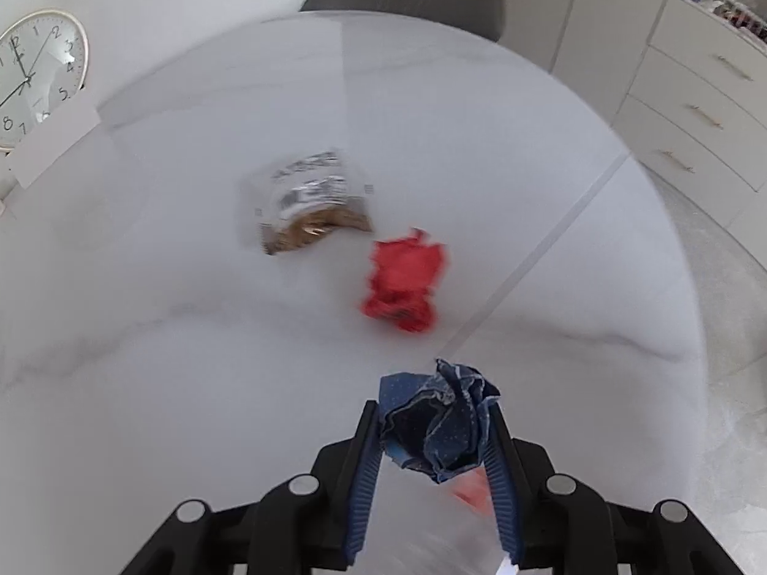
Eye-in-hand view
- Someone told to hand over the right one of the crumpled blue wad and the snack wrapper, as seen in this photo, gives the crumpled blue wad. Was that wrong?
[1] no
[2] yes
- [1]
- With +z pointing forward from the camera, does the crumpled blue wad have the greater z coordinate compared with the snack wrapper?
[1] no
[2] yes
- [1]
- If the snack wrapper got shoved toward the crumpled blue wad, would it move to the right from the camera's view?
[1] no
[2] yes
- [2]
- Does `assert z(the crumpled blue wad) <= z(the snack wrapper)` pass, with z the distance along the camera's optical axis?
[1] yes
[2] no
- [1]
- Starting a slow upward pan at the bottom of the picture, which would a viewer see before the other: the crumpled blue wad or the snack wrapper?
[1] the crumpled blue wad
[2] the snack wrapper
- [1]
